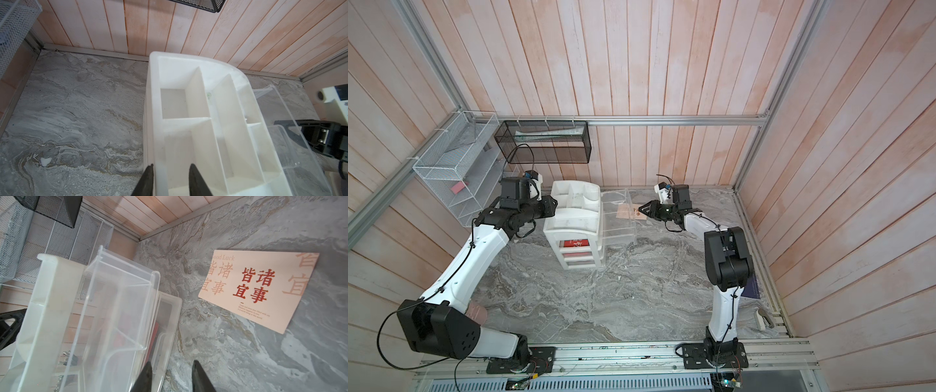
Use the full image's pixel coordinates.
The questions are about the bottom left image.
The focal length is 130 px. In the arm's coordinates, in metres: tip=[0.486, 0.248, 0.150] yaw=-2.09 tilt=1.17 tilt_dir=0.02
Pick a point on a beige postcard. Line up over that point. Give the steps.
Beige postcard: pixel (256, 288)
Going straight down, the gripper lands at: (174, 368)
Offset right in the picture ≈ 0.031 m
Offset up in the picture ≈ 0.094 m
Picture right, in the arm's axes = (cos(yaw), sin(yaw)) = (cos(-2.09), sin(-2.09)) = (-0.496, -0.868)
Picture up, in the arm's axes = (-sin(yaw), cos(yaw)) = (0.868, -0.496)
Move = offset right · picture right + offset up · picture up = 0.031 · (-0.496, -0.868) + 0.094 · (0.868, -0.496) = (0.066, -0.074) m
New position = tip + move = (0.486, 0.248) + (0.066, -0.074) = (0.552, 0.174) m
Length of the move = √(0.066² + (-0.074)²) = 0.099 m
Already lined up (within 0.02 m)? 0.099 ≥ 0.02, so no
